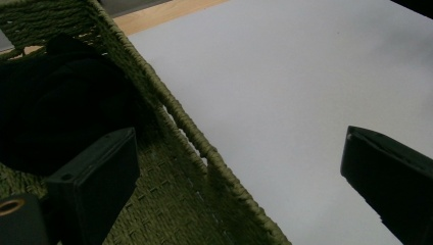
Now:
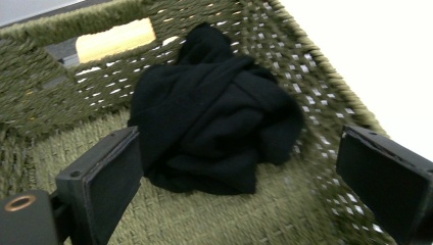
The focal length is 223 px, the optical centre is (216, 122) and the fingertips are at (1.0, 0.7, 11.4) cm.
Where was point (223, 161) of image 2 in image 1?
[68, 132]
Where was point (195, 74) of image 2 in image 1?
[32, 61]
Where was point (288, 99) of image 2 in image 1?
[109, 71]
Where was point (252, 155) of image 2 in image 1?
[100, 127]
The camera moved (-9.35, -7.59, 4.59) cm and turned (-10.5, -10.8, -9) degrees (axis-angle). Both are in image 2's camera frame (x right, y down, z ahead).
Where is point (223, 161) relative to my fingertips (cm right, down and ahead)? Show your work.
Same point in image 1: (68, 132)
Lens distortion: small
Corrected for the turn = (68, 132) rotated by (10.5, 10.8, 9) degrees = (124, 74)
Parallax in x = 124 - 223 = -99 px
Pixels from centre = 124 - 216 = -92 px
Depth = (focal length * move right - pixels from centre * move ahead) / parallax = (223 * (-9.35) - (-92) * 4.59) / (-99) = (-2085.05 - (-422.28)) / (-99) = -1662.77 / (-99) = 16.8 cm
Right of the camera = (x - centre x) * depth / focal length = (223 - 216) * 16.8 / 223 = 0.5 cm
Down from the camera = (y - centre y) * depth / focal length = (161 - 122) * 16.8 / 223 = 2.9 cm
Offset = (right, down, depth) - fingertips = (0.5, 2.9, 16.8) - (1.0, 0.7, 11.4) = (-0.5, 2.2, 5.4) cm
If I closed now, would that point be between the fingertips? no
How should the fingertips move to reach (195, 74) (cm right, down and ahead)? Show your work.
Same point in image 1: (32, 61)
Lens distortion: small
Corrected for the turn = (32, 61) rotated by (10.5, 10.8, 9) degrees = (97, 1)
Parallax in x = 97 - 195 = -98 px
Pixels from centre = 97 - 216 = -119 px
Depth = (focal length * move right - pixels from centre * move ahead) / parallax = (223 * (-9.35) - (-119) * 4.59) / (-98) = (-2085.05 - (-546.21)) / (-98) = -1538.84 / (-98) = 15.7 cm
Right of the camera = (x - centre x) * depth / focal length = (195 - 216) * 15.7 / 223 = -1.5 cm
Down from the camera = (y - centre y) * depth / focal length = (74 - 122) * 15.7 / 223 = -3.4 cm
Offset = (right, down, depth) - fingertips = (-1.5, -3.4, 15.7) - (1.0, 0.7, 11.4) = (-2.5, -4.1, 4.3) cm
If I closed now, would that point be between the fingertips? no
